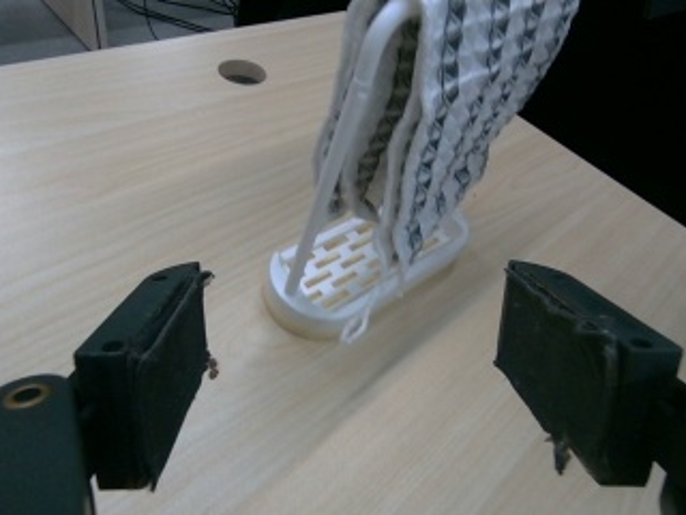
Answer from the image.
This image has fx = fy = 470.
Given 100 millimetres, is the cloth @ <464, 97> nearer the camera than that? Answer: No.
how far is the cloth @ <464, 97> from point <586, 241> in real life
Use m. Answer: 0.290 metres.
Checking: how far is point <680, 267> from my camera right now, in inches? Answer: 17.2 inches.
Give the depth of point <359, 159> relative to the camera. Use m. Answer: 0.221 metres.
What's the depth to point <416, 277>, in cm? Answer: 31.6 centimetres.
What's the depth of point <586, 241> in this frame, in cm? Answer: 42.5 centimetres.
